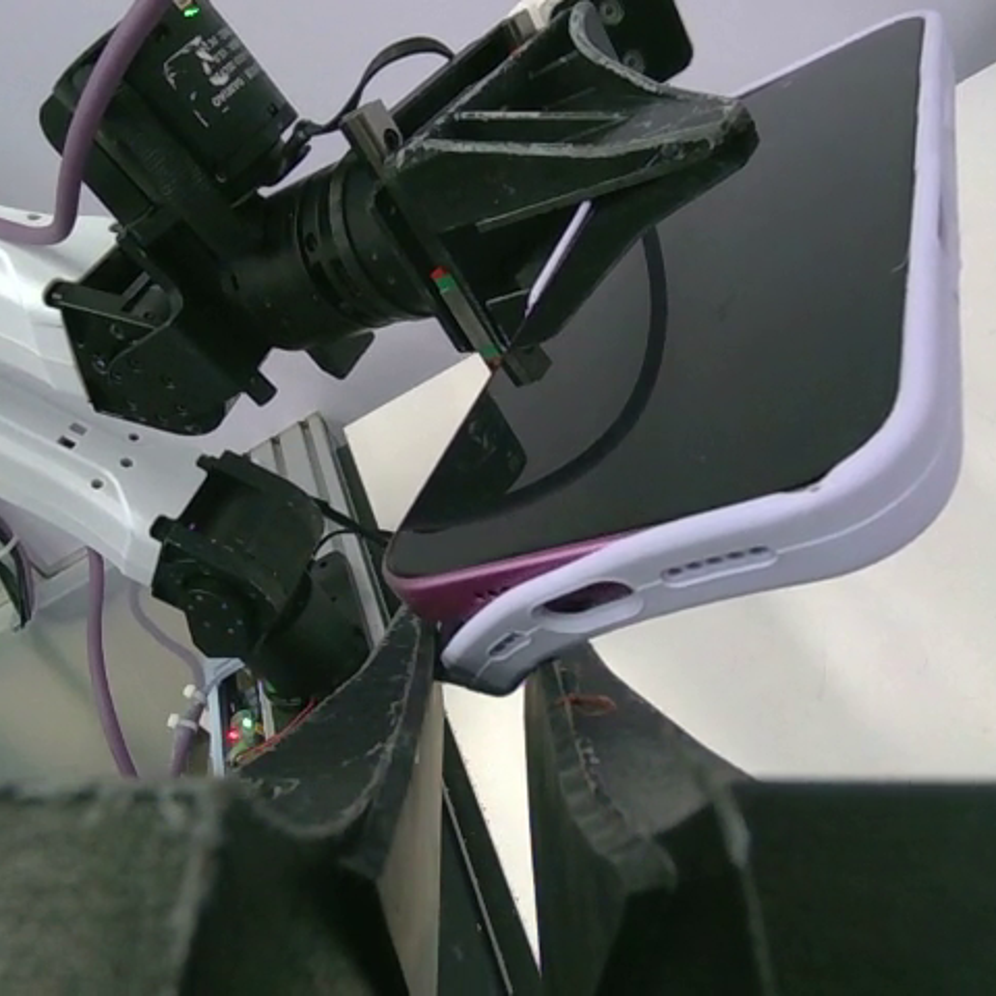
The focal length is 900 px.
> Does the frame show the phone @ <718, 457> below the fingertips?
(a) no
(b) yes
(a) no
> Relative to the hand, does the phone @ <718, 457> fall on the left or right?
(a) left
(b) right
(b) right
